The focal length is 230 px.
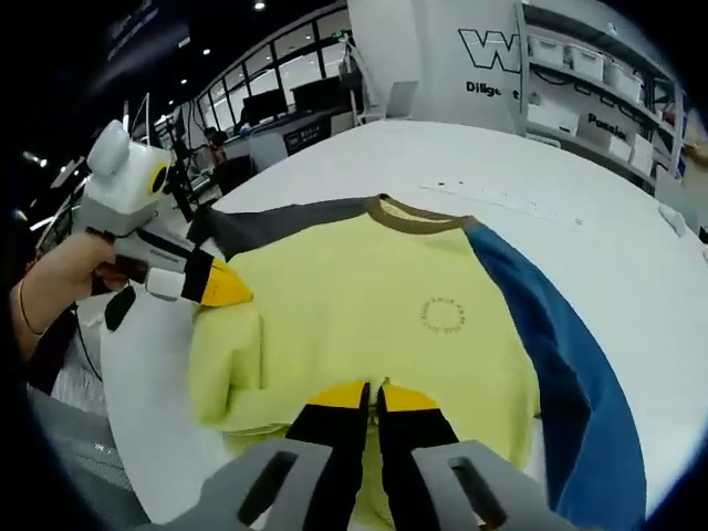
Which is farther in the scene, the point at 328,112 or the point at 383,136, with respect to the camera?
the point at 328,112

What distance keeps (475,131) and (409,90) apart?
1341 millimetres

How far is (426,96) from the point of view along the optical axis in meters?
1.819

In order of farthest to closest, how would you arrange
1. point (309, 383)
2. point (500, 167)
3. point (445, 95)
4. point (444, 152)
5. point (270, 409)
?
point (445, 95) → point (444, 152) → point (500, 167) → point (309, 383) → point (270, 409)

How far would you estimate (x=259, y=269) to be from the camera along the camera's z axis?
243 millimetres

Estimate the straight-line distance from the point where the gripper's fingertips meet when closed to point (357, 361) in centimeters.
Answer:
3.4

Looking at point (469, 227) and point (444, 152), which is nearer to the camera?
point (469, 227)

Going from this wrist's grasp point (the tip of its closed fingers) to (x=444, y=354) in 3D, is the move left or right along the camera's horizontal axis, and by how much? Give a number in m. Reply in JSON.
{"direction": "right", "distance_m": 0.042}

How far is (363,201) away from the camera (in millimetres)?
308

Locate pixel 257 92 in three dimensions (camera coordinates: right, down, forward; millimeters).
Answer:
(-2108, -3528, 3030)

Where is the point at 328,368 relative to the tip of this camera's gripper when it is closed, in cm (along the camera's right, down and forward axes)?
(-3.9, 1.0, 2.7)

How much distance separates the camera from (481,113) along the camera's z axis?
167.5 cm

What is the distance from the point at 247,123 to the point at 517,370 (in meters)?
2.849

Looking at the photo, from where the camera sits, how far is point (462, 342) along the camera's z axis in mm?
154

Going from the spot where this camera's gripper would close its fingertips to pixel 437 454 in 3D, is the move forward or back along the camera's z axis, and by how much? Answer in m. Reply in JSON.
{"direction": "back", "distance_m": 0.076}

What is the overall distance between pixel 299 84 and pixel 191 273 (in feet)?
13.266

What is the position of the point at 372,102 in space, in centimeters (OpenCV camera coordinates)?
(4.9, -174.3, 185.4)

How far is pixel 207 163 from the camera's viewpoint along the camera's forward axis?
3.102 meters

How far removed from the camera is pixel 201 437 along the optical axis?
0.384 feet

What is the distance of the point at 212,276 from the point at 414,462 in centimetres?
20.9

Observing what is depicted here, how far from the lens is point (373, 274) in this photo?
0.212 meters

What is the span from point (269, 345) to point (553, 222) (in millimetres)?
365

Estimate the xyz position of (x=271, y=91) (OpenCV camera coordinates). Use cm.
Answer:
(-109.5, -212.1, 186.2)

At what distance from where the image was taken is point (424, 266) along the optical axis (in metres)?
0.210

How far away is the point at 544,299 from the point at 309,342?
0.197m

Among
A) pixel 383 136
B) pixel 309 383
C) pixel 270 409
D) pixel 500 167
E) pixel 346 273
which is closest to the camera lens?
pixel 270 409

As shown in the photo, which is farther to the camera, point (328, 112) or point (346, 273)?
point (328, 112)
